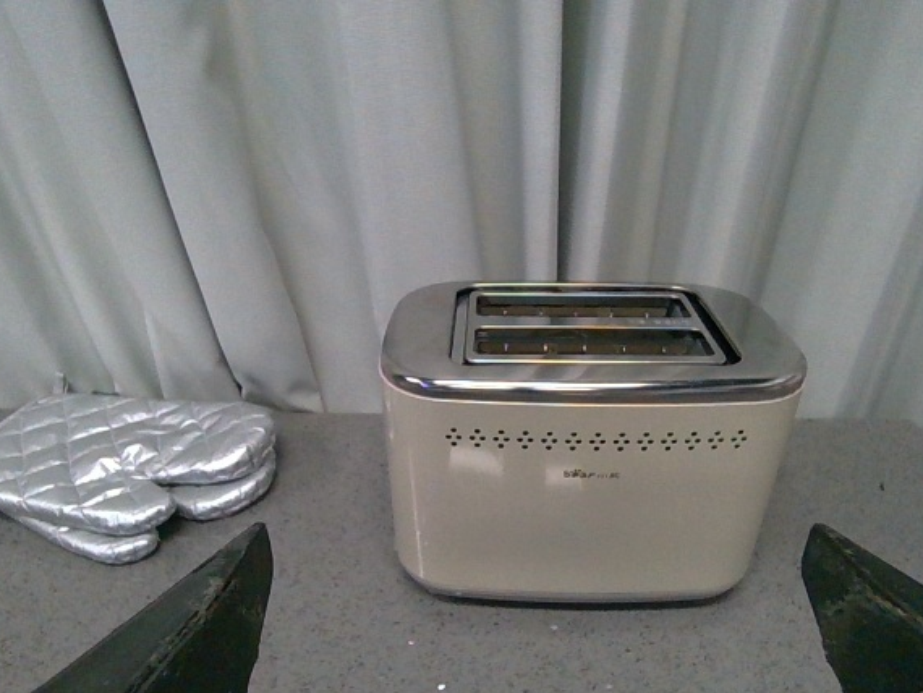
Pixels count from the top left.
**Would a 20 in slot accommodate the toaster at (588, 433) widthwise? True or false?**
True.

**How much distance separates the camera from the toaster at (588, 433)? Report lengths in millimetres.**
I'd say 352 mm.

